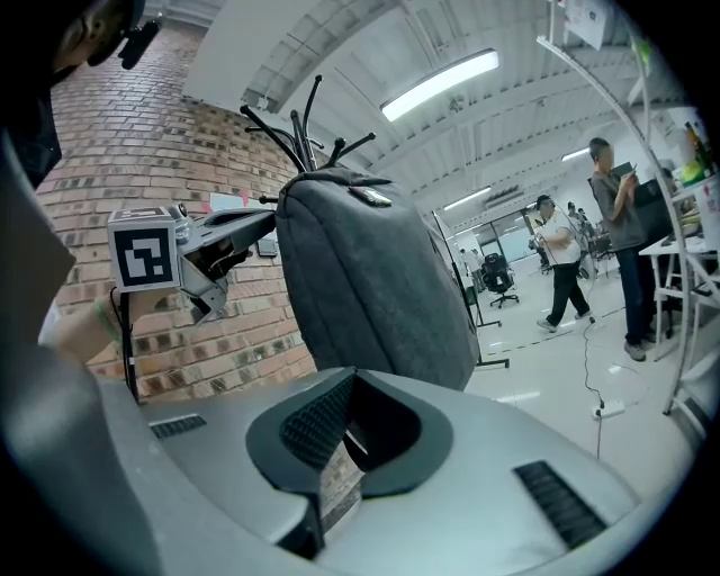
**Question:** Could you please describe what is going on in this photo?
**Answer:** A grey backpack hangs from a black coat stand in front of a brick wall, with a gripper in the foreground and another gripper bearing a black-and-white marker cube on the left. In the background, one person is walking and another is standing near a white table in a bright room. A black swivel chair and a power strip on the floor can also be seen.

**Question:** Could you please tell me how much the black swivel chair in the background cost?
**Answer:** Sorry, the photo can't show its price.

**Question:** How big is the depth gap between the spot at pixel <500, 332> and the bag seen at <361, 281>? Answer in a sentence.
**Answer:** Relative to the bag seen at <361, 281>, the spot at pixel <500, 332> is further back by 184.2 centimetres.

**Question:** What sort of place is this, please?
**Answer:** It is a bright indoor workspace with a glossy pale floor and a white ceiling.

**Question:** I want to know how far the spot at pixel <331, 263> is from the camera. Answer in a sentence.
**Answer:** The estimated depth of the spot at pixel <331, 263> from the camera is 16.5 centimetres.

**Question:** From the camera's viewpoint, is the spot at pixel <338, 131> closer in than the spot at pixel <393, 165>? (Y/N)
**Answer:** Y

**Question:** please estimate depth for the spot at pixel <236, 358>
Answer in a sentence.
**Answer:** From the viewpoint of this photo, the spot at pixel <236, 358> is 48.5 centimetres away.

